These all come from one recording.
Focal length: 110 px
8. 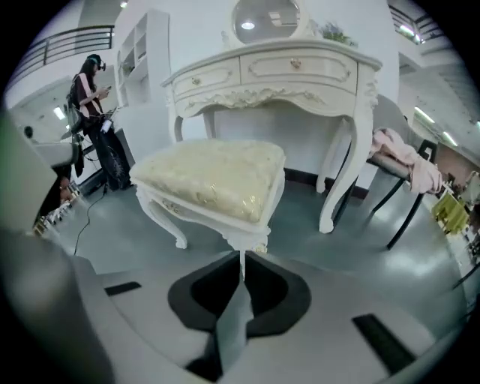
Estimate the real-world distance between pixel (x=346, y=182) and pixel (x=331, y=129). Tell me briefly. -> 17.9in or so.
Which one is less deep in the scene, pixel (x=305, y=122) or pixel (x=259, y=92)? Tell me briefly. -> Pixel (x=259, y=92), by the look of it.
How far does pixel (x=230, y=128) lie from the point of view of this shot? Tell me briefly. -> Around 34.5in.
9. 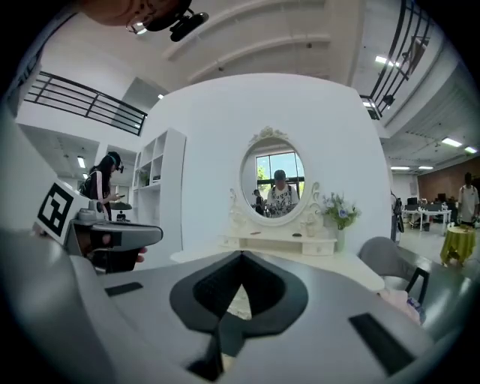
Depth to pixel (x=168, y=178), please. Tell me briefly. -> That's 39.7in.
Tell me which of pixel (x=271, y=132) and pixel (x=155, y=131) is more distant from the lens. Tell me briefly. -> Pixel (x=155, y=131), I'd say.
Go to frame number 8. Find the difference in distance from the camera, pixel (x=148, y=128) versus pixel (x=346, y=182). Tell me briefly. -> I'd say 16.0in.
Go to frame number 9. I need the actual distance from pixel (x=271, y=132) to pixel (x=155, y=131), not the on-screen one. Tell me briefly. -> They're about 80.6in apart.
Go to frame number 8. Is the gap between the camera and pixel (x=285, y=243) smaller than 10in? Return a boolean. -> False
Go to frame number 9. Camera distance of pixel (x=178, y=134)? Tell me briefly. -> Around 43.1in.
